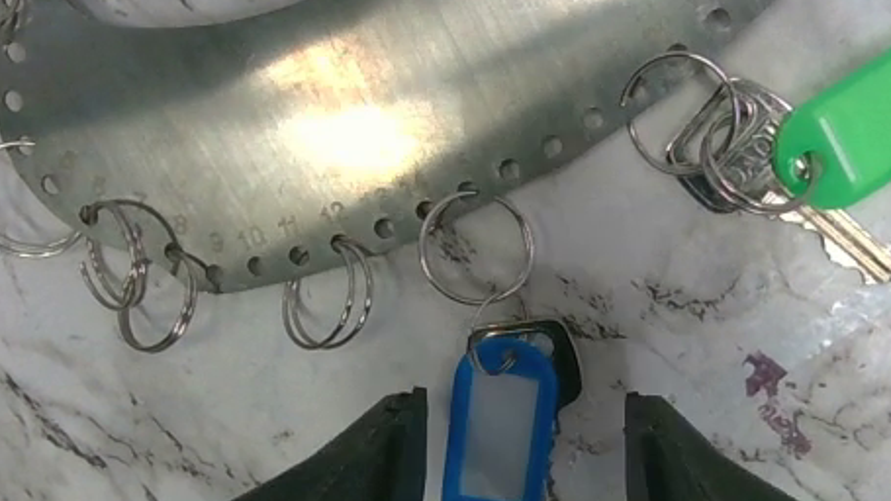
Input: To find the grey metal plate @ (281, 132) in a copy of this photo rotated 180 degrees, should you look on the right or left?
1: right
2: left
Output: 1
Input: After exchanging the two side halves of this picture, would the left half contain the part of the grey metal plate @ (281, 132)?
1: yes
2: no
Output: 2
